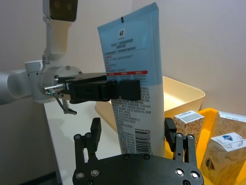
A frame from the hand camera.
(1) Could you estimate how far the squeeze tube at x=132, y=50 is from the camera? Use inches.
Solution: Maybe 5 inches.
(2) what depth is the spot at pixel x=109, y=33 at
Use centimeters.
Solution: I'd say 15 centimeters.
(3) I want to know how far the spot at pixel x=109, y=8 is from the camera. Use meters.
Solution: Roughly 0.77 meters.
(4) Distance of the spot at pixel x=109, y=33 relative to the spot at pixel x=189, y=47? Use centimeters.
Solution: 50 centimeters or so.
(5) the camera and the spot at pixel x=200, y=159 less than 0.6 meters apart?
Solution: Yes.
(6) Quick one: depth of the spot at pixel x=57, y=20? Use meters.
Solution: Its depth is about 0.22 meters.
